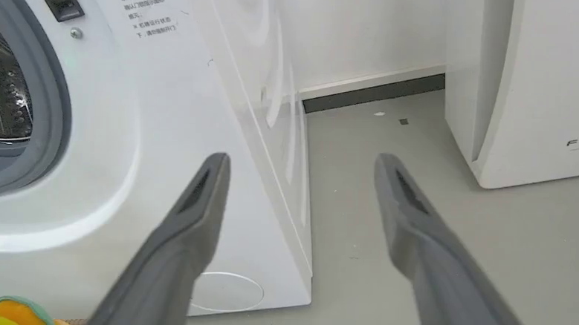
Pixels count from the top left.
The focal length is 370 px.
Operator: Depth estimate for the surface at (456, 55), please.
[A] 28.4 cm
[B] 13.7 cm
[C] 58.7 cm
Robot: C
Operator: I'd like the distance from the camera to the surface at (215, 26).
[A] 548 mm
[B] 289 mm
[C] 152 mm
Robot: B
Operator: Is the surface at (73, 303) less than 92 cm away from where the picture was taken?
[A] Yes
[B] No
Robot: A
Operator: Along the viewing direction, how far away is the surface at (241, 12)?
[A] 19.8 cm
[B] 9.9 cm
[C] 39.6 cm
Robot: C
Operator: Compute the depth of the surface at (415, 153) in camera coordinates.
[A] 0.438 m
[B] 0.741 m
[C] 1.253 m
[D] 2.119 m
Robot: B
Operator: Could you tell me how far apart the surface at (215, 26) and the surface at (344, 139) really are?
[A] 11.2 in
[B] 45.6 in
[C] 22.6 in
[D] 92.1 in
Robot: C
